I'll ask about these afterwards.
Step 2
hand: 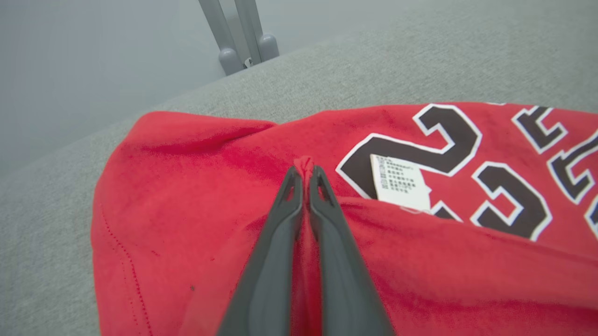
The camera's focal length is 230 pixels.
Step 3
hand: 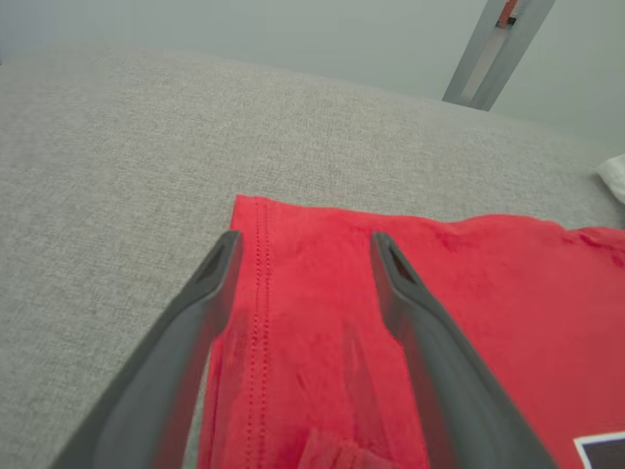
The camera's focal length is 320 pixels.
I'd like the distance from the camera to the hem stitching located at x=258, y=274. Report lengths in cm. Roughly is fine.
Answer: The camera is separated from the hem stitching located at x=258, y=274 by 15 cm.
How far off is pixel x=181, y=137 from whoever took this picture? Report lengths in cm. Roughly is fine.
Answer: In camera coordinates, pixel x=181, y=137 has a depth of 21 cm.
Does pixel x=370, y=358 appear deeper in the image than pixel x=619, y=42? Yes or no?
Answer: No
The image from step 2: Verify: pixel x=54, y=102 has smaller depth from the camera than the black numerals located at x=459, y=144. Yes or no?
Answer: No
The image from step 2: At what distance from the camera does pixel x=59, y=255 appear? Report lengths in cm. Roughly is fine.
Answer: The distance from the camera to pixel x=59, y=255 is 14 cm.
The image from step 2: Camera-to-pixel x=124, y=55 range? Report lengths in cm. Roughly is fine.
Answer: Pixel x=124, y=55 has a depth from the camera of 39 cm.
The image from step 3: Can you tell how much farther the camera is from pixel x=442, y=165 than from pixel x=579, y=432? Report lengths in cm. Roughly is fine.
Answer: Subtracting the depth of pixel x=579, y=432 from that of pixel x=442, y=165 gives 10 cm.
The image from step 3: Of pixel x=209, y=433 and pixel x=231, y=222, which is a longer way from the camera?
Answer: Between pixel x=209, y=433 and pixel x=231, y=222, the more distant from the lens is pixel x=231, y=222.
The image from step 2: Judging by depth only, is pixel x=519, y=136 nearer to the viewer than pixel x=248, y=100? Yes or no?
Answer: Yes
